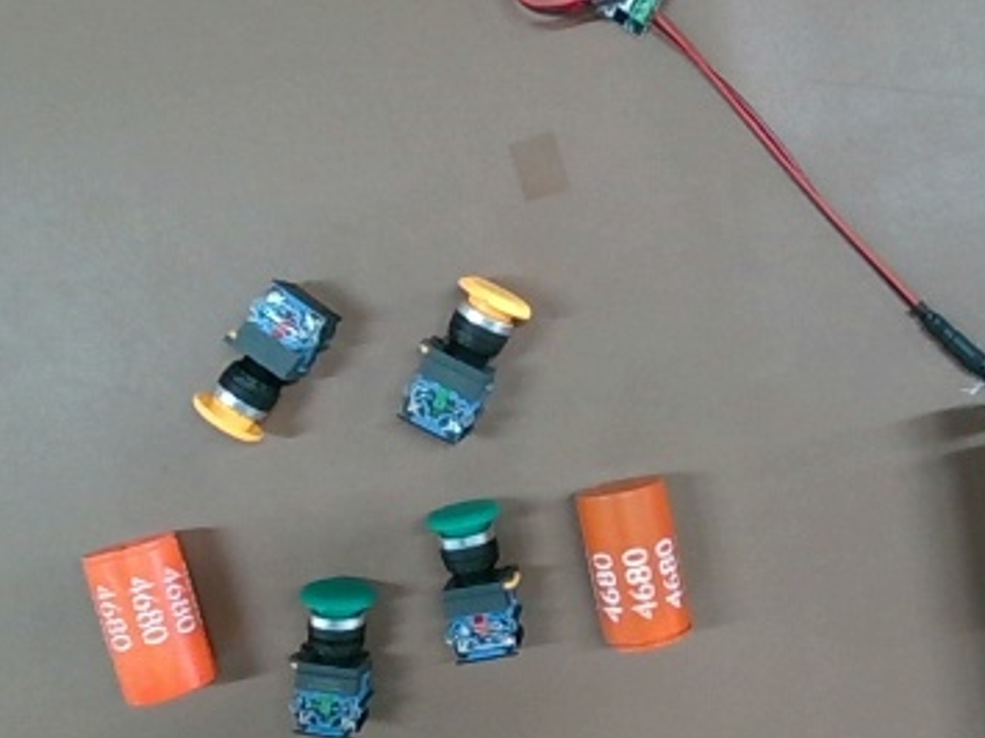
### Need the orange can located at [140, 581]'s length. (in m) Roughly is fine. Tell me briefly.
0.08 meters, roughly.

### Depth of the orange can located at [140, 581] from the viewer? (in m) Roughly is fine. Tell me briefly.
Roughly 0.54 meters from the viewpoint.

